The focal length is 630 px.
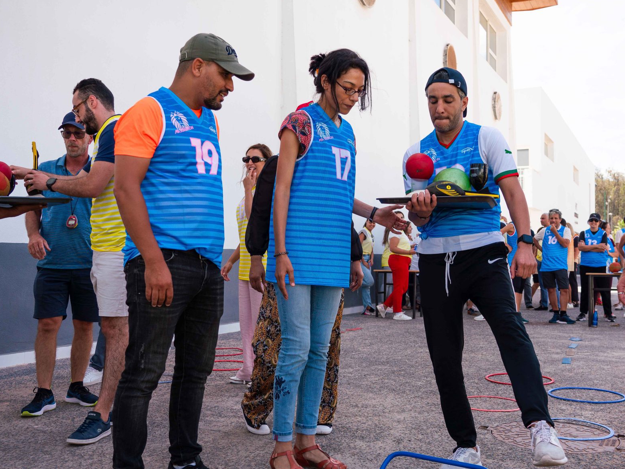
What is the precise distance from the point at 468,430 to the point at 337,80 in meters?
1.79

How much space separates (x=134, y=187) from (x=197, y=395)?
992mm

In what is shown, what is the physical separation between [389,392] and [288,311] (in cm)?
227

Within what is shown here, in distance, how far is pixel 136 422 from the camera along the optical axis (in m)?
2.54

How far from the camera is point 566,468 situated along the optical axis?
3.07 meters

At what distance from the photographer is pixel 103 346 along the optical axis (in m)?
5.31

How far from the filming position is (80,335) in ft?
14.1

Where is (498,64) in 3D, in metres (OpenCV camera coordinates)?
(6.73, -6.13, 22.51)

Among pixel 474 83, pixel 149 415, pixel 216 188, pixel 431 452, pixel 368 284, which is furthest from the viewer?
pixel 474 83

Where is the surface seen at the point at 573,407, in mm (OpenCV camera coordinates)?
(1899, 1254, 4441)

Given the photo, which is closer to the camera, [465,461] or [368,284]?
[465,461]

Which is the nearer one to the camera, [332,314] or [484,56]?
[332,314]

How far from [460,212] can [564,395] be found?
264 cm

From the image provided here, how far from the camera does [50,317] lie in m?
4.15

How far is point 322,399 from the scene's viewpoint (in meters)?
3.74

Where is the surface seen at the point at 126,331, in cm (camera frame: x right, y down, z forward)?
(-106, 56, 366)

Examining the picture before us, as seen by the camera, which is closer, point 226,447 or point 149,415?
point 226,447

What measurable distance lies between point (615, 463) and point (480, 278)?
1.27m

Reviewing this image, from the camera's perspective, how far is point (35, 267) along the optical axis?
599cm

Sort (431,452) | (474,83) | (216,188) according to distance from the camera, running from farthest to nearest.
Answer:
(474,83), (431,452), (216,188)

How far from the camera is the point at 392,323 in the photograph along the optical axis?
10090 millimetres

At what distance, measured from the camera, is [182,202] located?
103 inches

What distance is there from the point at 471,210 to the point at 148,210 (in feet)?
4.86
